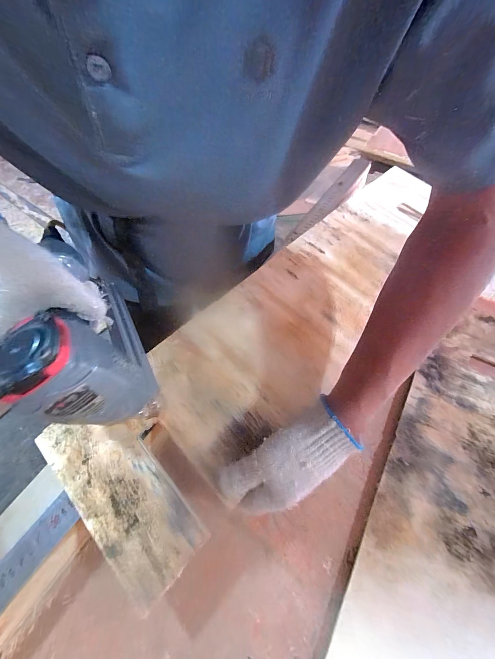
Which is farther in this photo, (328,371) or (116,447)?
(328,371)

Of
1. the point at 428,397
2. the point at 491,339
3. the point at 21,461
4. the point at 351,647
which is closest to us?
the point at 351,647

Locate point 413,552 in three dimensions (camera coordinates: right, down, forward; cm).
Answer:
(17.6, 23.7, 28.0)

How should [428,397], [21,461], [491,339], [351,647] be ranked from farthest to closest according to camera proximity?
[21,461] → [491,339] → [428,397] → [351,647]

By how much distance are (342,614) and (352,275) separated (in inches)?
15.75

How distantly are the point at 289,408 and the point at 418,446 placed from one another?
171mm

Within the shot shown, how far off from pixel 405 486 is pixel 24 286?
429 millimetres

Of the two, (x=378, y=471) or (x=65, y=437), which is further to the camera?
(x=378, y=471)

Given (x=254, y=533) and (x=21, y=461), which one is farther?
(x=21, y=461)

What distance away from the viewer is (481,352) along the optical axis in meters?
0.386

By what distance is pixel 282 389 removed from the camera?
1.058 feet

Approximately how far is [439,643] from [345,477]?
0.484ft

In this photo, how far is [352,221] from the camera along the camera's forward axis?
0.460 meters

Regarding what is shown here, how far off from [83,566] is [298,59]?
49.9 cm

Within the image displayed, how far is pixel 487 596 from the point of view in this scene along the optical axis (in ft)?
0.847

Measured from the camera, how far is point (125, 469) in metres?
0.280

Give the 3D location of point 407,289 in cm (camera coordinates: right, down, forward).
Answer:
(15.6, -3.9, 25.8)

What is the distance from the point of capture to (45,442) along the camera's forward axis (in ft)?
0.937

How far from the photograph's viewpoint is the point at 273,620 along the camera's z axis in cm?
26.7

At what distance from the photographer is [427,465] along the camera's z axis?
31.7 centimetres

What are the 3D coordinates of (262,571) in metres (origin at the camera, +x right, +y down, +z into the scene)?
(0.017, 0.263, 0.287)

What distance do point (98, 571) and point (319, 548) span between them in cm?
24.8

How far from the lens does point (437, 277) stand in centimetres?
23.7
